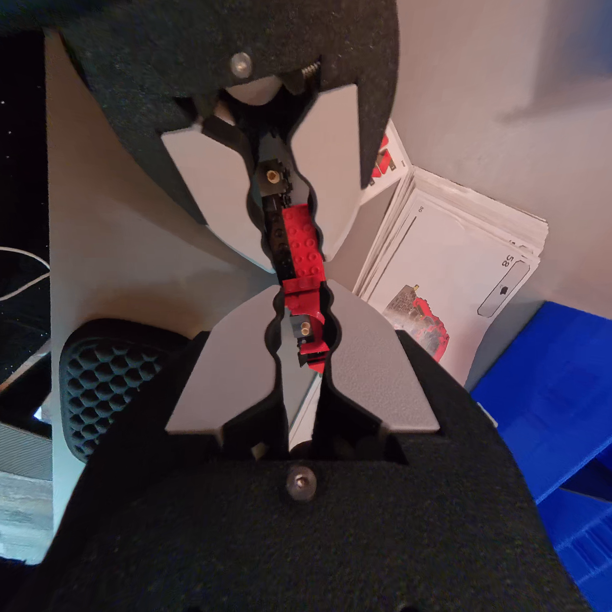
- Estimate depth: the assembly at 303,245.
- 147 millimetres.
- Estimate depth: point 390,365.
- 80 millimetres.
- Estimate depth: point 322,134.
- 97 millimetres.
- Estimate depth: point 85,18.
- 64 millimetres.
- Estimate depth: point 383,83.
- 86 millimetres.
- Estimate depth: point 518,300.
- 233 millimetres.
